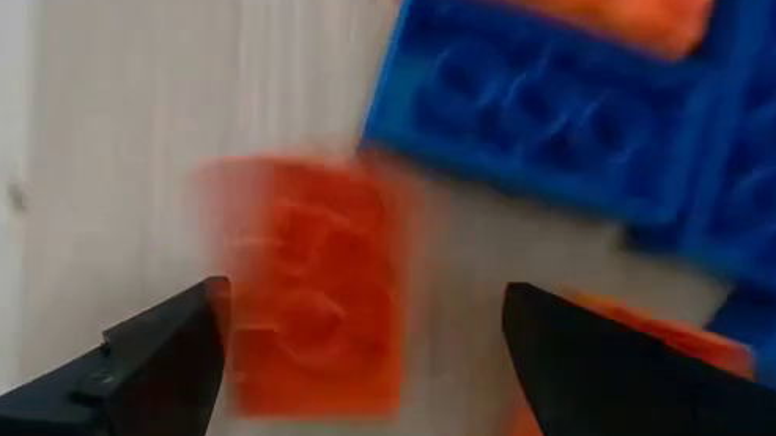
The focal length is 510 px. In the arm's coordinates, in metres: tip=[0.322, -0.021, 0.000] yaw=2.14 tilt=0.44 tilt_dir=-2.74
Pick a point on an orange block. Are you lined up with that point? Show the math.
Orange block: at (312, 290)
Spot straight below the gripper: (375, 306)
Gap right in the picture ≈ -0.013 m
Gap up in the picture ≈ 0.004 m
Picture right, in the arm's axes = (cos(yaw), sin(yaw)) = (cos(2.14), sin(2.14)) = (-0.539, 0.842)
Picture up, in the arm's axes = (-sin(yaw), cos(yaw)) = (-0.842, -0.539)
Move = gap right * picture right + gap up * picture up = -0.013 * (-0.539, 0.842) + 0.004 * (-0.842, -0.539) = (0.004, -0.013) m
Target = tip + move = (0.322, -0.021) + (0.004, -0.013) = (0.326, -0.034) m
Length of the move = sqrt(0.004^2 + (-0.013)^2) = 0.014 m
Lined up (within 0.02 m)? 0.014 < 0.02, so yes
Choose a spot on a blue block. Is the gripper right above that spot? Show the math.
Blue block: at (537, 117)
Spot straight below the gripper: (375, 306)
Gap right in the picture ≈ 0.032 m
Gap up in the picture ≈ 0.039 m
Picture right, in the arm's axes = (cos(yaw), sin(yaw)) = (cos(2.14), sin(2.14)) = (-0.539, 0.842)
Picture up, in the arm's axes = (-sin(yaw), cos(yaw)) = (-0.842, -0.539)
Move = gap right * picture right + gap up * picture up = 0.032 * (-0.539, 0.842) + 0.039 * (-0.842, -0.539) = (-0.050, 0.006) m
Target = tip + move = (0.322, -0.021) + (-0.050, 0.006) = (0.272, -0.015) m
Length of the move = sqrt((-0.050)^2 + 0.006^2) = 0.050 m
Lined up (within 0.02 m)? 0.050 >= 0.02, so no
